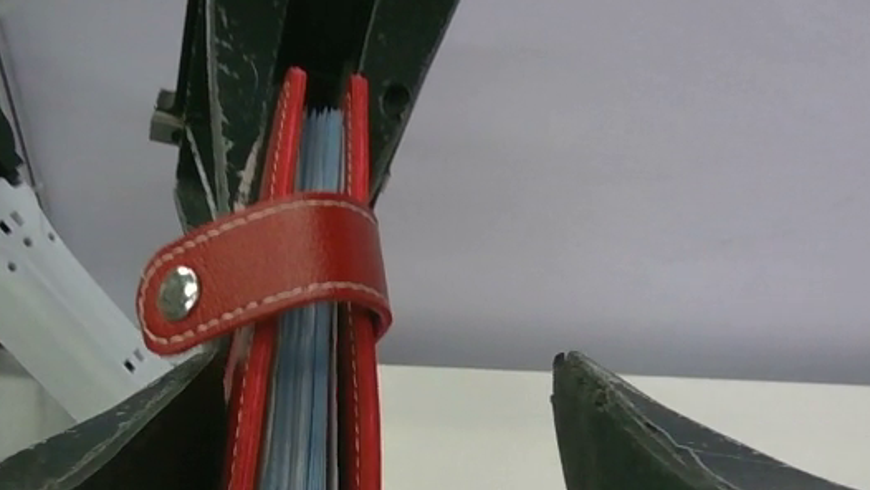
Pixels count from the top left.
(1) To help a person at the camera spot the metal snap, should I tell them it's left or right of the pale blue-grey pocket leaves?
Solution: left
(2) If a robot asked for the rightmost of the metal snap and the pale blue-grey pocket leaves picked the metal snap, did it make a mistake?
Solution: yes
